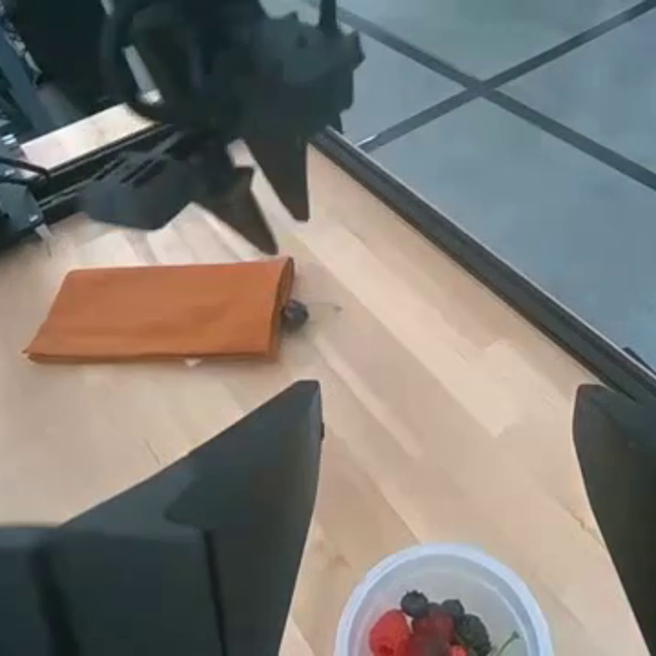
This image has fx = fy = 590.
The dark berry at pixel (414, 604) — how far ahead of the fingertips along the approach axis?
15.4 centimeters
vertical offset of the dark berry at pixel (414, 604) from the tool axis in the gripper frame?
20.3 centimeters down
